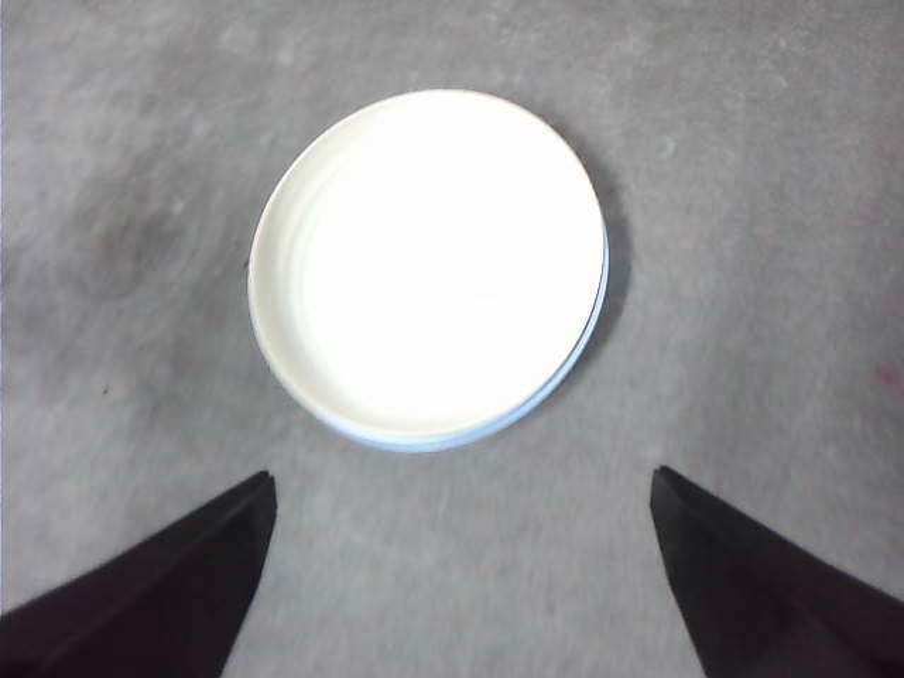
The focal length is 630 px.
1. The white plate or the blue crescent: which one is farther away from the camera? Format: JSON
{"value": "white plate"}
2. What's the actual width across the white plate? Report lengths in centimetres. Roughly is fine. Format: JSON
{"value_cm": 21}
